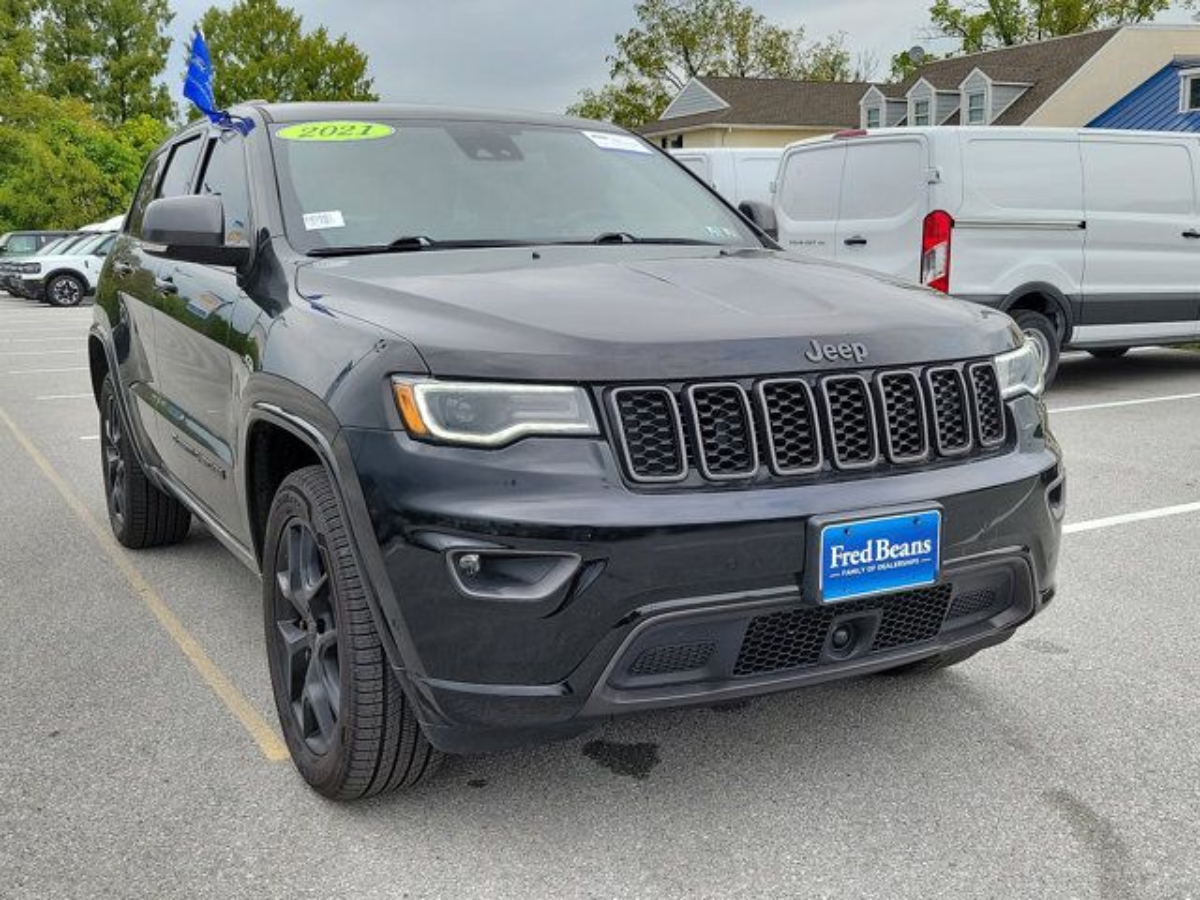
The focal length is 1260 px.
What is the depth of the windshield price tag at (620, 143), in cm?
438.3
